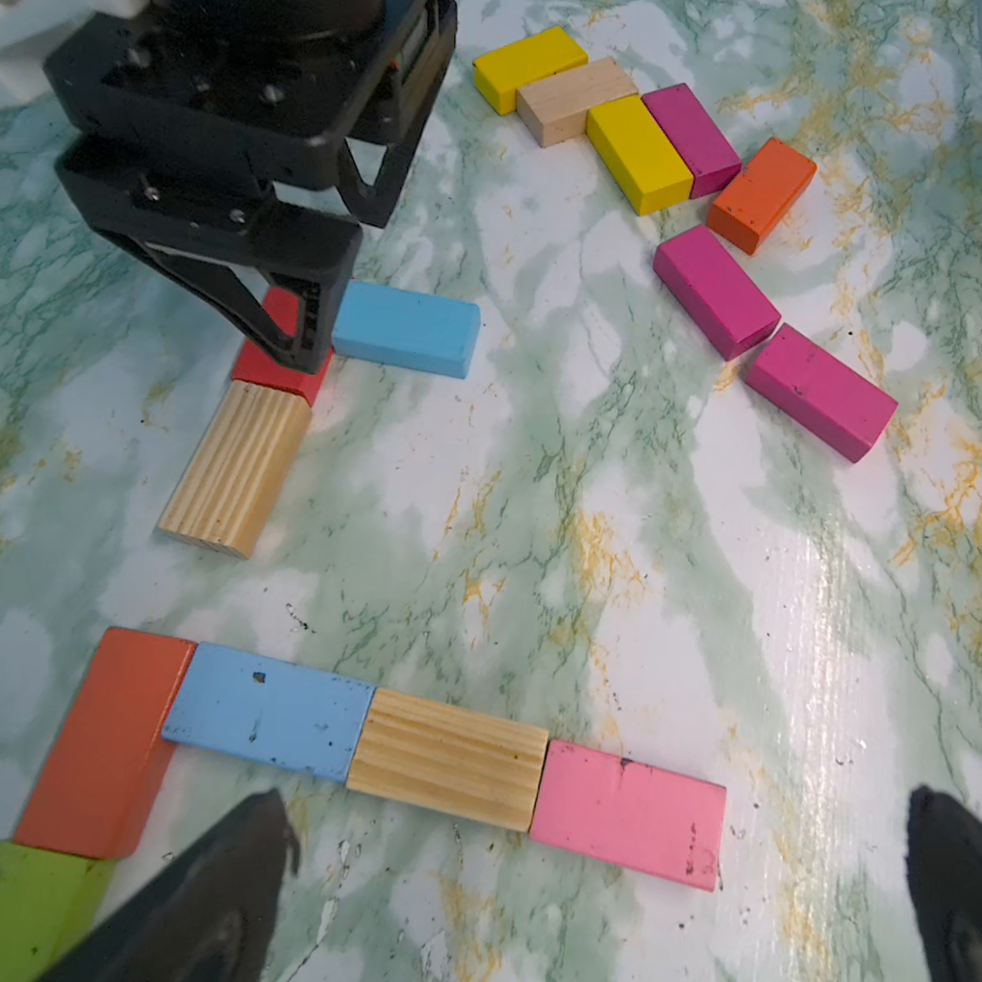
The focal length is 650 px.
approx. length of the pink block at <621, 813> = 5.9cm
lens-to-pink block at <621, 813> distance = 20.6cm
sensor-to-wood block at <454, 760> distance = 20.8cm
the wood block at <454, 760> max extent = 5.9cm
